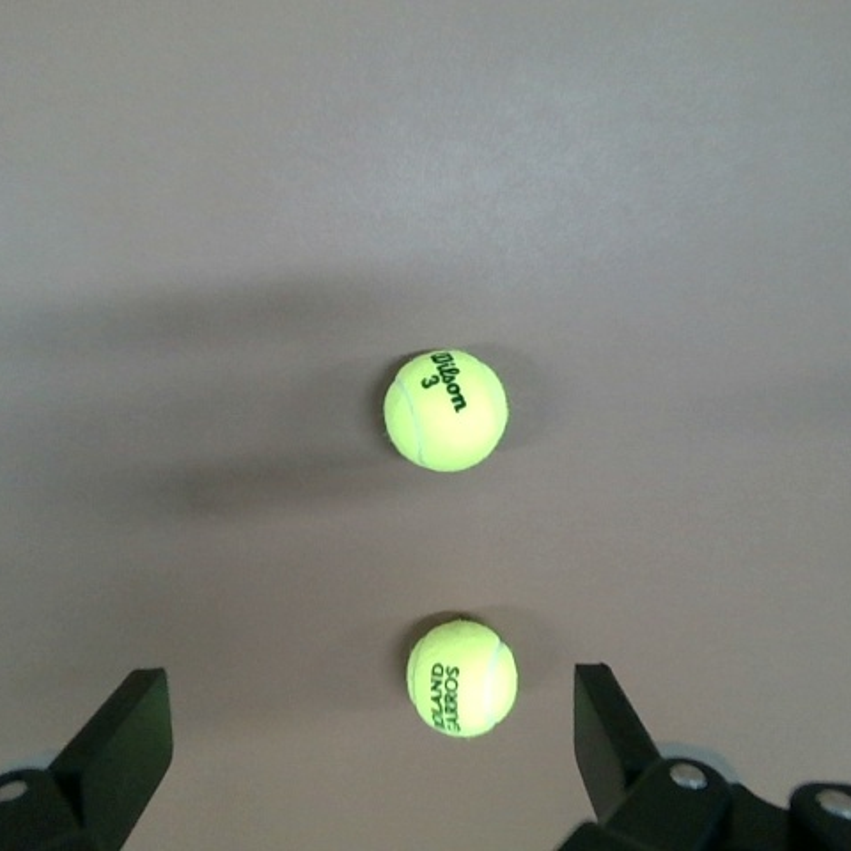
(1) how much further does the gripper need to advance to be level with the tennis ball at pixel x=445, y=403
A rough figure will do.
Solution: 20 cm
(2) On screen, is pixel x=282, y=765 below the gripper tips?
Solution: yes
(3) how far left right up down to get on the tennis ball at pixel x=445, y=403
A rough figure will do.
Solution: 3 cm right; 5 cm up
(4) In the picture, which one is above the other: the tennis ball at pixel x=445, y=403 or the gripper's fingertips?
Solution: the tennis ball at pixel x=445, y=403
